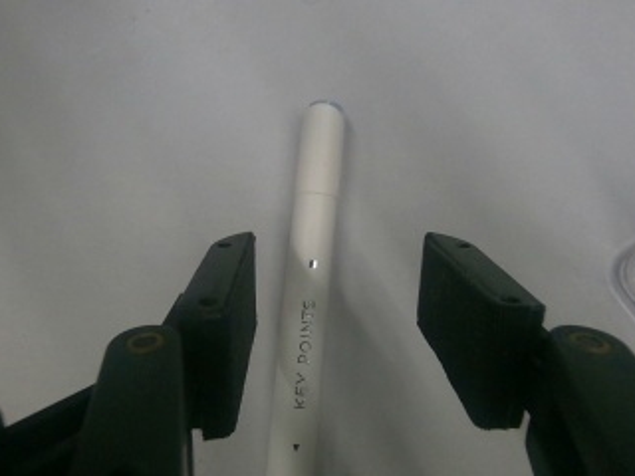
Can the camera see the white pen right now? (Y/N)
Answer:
Y
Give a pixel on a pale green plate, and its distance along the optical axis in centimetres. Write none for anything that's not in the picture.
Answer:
none
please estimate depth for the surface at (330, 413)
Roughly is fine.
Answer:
Its depth is about 13 cm.
